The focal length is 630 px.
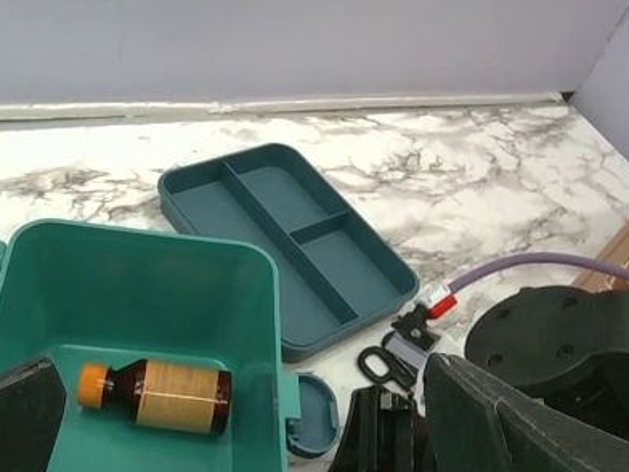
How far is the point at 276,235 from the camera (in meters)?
0.568

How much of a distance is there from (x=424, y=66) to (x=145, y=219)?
431 mm

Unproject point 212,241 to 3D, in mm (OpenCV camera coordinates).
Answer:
(-64, 4, 389)

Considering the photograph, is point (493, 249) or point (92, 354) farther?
point (493, 249)

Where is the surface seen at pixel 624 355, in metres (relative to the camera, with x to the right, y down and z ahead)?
(0.108, 0.042, 0.223)

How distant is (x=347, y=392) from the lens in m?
0.486

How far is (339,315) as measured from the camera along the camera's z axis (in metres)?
0.530

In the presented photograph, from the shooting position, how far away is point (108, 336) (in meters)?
0.441

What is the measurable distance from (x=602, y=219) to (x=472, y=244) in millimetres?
199

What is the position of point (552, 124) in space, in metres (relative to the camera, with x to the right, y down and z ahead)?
(0.318, -0.147, 0.881)

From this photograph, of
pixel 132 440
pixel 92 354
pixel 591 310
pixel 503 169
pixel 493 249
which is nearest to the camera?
pixel 591 310

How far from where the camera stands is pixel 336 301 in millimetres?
530

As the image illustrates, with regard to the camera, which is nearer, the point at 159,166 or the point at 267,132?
the point at 159,166

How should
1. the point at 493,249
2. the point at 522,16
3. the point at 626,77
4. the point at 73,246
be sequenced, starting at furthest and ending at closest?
the point at 626,77, the point at 522,16, the point at 493,249, the point at 73,246

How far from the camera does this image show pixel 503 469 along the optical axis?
10.3 centimetres

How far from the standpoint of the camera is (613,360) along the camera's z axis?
0.226 m

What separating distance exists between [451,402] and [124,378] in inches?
12.15

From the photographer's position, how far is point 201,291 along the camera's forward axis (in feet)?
1.351

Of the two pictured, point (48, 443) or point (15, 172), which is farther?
point (15, 172)

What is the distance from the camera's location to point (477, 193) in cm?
72.1

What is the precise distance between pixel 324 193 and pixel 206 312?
232mm

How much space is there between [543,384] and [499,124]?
0.659 meters

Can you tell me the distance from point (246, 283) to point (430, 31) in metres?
0.494
